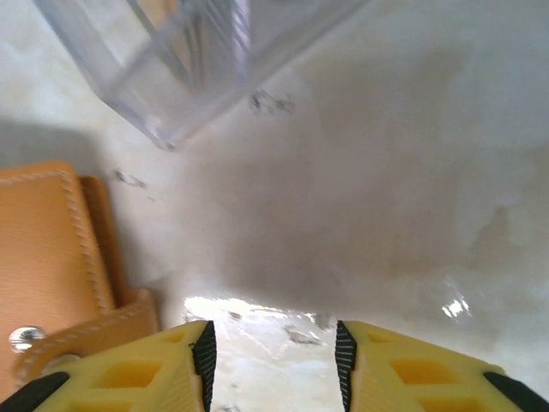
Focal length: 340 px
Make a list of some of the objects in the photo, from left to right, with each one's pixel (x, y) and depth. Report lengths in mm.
1. brown leather wallet: [62, 275], 105 mm
2. clear plastic container: [168, 67], 101 mm

